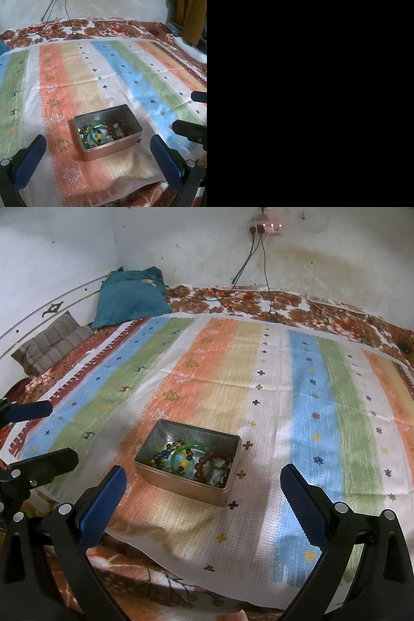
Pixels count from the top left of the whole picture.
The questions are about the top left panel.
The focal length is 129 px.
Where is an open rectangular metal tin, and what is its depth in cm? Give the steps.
Position in the image: (134, 122)
Endpoints: (101, 109), (114, 153)
Size in the image = sqrt((114 - 101)**2 + (153 - 109)**2) = 46 px
Real size ~ 11.1 cm
Depth = focal length * real size / size in the image = 129 * 11.1 / 46 = 31.1 cm
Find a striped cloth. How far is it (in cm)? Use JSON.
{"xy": [62, 79], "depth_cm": 47.8}
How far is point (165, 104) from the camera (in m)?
0.434
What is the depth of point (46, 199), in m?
0.193
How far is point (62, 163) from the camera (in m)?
0.261
